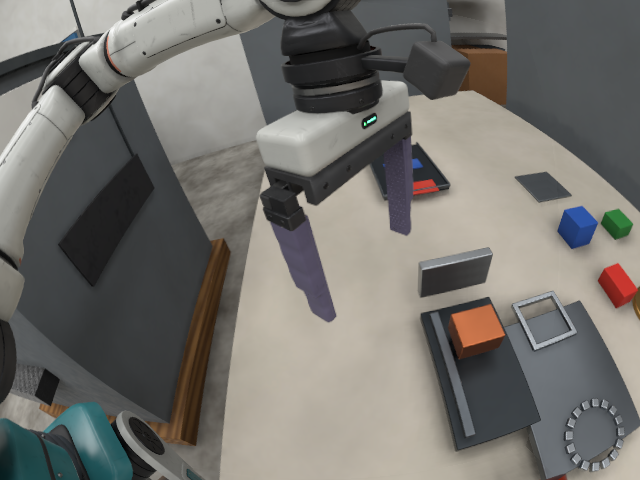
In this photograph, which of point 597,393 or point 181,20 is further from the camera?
point 597,393

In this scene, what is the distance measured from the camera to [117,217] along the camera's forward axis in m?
0.92

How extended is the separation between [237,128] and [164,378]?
9.409 feet

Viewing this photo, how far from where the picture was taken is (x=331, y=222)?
0.58 meters

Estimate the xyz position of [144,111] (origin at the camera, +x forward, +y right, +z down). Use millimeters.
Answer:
(1159, -810, -593)

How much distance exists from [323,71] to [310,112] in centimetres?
3.2

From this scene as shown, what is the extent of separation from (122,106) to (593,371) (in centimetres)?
154.6

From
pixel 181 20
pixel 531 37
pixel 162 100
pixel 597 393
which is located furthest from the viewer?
pixel 162 100

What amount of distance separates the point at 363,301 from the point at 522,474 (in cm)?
31.4

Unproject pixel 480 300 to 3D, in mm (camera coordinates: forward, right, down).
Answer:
(357, 211, 79)

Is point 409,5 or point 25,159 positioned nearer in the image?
point 25,159

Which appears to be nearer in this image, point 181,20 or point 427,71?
point 427,71

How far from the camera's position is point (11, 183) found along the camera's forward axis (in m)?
0.16

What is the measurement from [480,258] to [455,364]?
5.02 inches

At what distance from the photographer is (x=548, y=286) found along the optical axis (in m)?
0.36

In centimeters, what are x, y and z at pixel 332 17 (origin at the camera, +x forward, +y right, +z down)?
(14.4, 0.7, -12.9)

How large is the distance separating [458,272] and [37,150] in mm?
470

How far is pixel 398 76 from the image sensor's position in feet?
3.89

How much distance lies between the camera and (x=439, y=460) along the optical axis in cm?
24.3

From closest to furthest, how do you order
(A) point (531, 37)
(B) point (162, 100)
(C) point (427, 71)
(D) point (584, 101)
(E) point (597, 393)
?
(C) point (427, 71), (E) point (597, 393), (D) point (584, 101), (A) point (531, 37), (B) point (162, 100)

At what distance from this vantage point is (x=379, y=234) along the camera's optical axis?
52.7 cm

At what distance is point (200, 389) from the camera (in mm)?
1138

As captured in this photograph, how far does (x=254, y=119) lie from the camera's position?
3.15m
